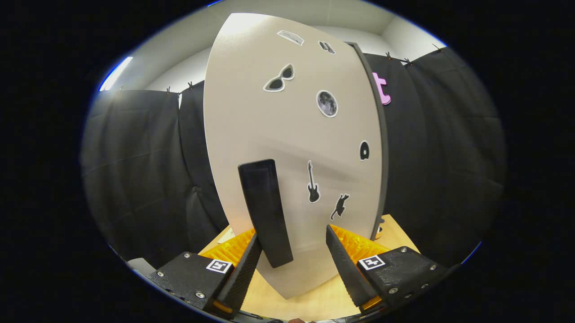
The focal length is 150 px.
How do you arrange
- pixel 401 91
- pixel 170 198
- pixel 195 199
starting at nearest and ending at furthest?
pixel 401 91, pixel 170 198, pixel 195 199

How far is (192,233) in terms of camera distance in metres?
0.786

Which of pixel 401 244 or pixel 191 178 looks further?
pixel 191 178

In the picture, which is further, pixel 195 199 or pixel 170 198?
pixel 195 199

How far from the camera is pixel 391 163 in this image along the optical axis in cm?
72.9

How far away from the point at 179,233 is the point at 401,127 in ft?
5.466

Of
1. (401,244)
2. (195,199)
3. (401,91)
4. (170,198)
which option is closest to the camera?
(401,244)

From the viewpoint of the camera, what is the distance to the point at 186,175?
34.54 inches

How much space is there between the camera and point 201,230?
33.46 inches

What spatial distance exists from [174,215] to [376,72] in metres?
1.733

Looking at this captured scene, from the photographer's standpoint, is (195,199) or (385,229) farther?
(195,199)

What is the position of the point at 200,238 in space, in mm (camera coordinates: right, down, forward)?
(-689, 617, 820)

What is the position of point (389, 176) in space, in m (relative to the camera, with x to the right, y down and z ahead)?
(0.589, 0.063, 0.745)

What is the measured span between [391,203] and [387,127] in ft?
1.792

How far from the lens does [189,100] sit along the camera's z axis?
84.1cm

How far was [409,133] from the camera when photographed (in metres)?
0.658

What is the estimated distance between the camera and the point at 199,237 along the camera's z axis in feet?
2.689

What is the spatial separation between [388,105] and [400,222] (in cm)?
91.6

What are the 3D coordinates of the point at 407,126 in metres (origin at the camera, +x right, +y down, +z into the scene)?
(0.702, -0.286, 0.652)

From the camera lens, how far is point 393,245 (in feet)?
1.524

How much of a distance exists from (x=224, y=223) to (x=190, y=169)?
0.523 metres

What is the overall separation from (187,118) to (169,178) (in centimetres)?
52.8

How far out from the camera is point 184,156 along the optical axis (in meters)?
0.879
